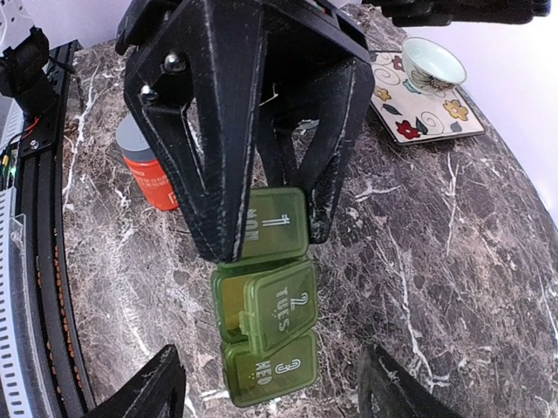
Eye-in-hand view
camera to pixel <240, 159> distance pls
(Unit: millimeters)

It's about 80mm away.

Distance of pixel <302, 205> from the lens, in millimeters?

Somewhere near 117mm.

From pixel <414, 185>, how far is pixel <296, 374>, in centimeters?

About 32.4cm apart.

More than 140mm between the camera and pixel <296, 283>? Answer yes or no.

no

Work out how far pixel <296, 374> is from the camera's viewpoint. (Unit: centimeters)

Roughly 10.9cm.

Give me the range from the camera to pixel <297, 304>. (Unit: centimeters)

10.6cm.

